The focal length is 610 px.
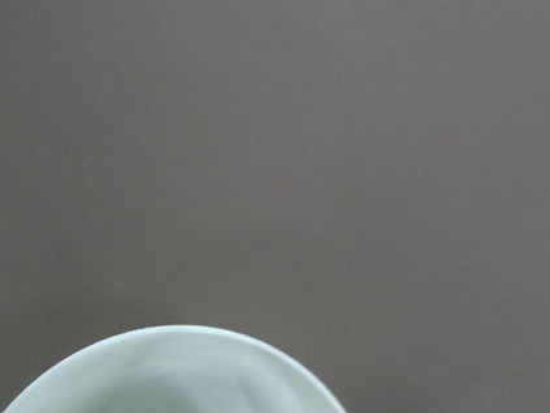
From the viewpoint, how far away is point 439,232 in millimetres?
235

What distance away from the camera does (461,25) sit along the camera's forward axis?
0.252 metres

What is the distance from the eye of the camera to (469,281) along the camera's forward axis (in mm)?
232

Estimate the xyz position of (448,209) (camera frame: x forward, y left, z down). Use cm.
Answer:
(23.7, -6.7, 0.1)

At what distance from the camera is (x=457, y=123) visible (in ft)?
0.800

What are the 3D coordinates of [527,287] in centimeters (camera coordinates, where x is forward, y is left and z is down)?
(23.4, -9.7, 3.1)

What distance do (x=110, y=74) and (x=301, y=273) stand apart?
10.5 cm

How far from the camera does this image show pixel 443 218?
0.236 m

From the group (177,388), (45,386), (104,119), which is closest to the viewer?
(45,386)

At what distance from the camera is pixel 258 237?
0.747 feet

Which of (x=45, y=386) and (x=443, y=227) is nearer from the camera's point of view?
(x=45, y=386)

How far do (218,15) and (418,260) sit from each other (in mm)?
123

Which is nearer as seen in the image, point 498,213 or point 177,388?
point 177,388

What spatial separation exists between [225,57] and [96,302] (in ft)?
0.346

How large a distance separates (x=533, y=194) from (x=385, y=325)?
0.261 feet

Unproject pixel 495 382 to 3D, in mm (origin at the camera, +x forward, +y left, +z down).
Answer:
(226, -82, 66)

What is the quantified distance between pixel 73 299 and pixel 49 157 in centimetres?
5.3

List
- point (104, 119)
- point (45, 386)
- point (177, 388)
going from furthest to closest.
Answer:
point (104, 119) > point (177, 388) > point (45, 386)

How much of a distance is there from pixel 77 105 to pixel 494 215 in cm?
16.5

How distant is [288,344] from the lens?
8.71 inches

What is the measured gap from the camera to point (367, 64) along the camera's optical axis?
24.5 centimetres

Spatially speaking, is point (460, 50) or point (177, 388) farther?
point (460, 50)

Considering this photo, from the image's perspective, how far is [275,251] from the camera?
0.227m
